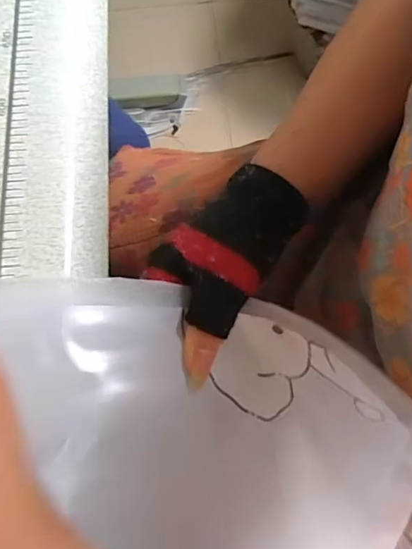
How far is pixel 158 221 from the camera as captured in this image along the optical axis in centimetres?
43.5

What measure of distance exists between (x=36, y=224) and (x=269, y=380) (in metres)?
0.171

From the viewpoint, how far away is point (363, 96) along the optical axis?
1.000 feet

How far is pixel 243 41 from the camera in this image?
1.214 meters

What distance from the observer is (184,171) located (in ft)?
1.455

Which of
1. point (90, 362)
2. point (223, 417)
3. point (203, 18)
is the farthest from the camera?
point (203, 18)

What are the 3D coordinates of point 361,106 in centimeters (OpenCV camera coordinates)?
(10.0, -11.0, 30.5)

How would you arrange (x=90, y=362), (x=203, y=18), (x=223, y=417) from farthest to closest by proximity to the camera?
(x=203, y=18) > (x=223, y=417) > (x=90, y=362)

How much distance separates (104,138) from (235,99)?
879 millimetres

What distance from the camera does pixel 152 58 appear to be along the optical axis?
3.897 feet

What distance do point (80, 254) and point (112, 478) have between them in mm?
116

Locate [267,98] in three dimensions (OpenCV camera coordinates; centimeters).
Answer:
(14.6, -42.4, 111.9)

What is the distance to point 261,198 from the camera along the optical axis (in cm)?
29.5

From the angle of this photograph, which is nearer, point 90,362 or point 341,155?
point 90,362

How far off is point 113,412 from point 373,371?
0.458 feet

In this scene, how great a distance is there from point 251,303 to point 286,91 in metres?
0.948

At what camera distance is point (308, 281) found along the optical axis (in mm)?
409

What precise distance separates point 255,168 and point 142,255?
165 millimetres

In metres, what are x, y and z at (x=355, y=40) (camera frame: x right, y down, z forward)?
(0.102, -0.162, 0.318)

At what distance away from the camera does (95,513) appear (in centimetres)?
26.3

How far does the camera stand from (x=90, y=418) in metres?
0.273

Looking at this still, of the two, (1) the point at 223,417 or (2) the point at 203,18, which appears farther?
(2) the point at 203,18
